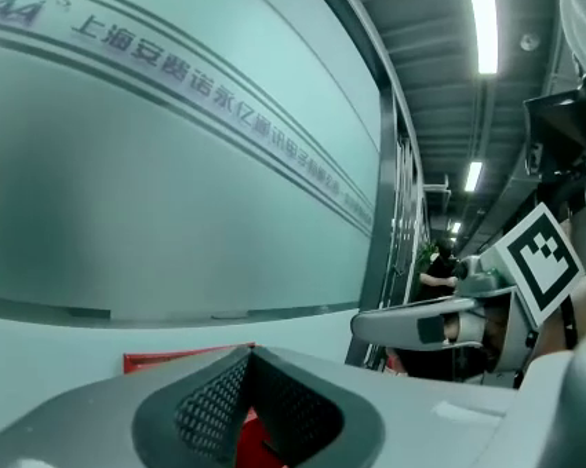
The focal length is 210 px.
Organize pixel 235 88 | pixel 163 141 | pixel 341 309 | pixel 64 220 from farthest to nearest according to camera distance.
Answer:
1. pixel 341 309
2. pixel 235 88
3. pixel 163 141
4. pixel 64 220

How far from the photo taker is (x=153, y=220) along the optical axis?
33.2cm

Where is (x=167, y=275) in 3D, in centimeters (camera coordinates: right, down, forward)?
(-25.0, 8.5, 36.1)

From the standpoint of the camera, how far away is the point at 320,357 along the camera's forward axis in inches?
38.32

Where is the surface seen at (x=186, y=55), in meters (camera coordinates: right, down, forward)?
(-0.212, -0.403, 0.337)

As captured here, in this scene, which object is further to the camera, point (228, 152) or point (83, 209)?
point (228, 152)

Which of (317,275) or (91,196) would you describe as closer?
(91,196)

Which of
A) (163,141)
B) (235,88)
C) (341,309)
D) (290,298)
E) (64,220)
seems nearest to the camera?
(64,220)

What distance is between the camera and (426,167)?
3778mm

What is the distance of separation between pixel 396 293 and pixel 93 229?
2.552 m

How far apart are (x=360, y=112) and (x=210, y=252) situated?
1199mm

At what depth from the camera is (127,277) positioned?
0.296 m

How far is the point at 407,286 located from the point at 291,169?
2733 millimetres

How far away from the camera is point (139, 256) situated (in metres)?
0.314

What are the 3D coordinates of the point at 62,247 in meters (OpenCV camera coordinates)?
(-0.359, 0.017, 0.204)

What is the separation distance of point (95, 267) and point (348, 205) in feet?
3.283

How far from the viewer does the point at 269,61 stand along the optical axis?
54.0cm

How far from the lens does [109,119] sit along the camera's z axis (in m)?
0.243

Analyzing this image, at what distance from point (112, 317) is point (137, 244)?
0.149 metres

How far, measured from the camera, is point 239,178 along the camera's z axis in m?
0.488

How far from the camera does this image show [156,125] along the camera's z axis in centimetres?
31.4

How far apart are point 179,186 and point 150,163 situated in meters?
0.074
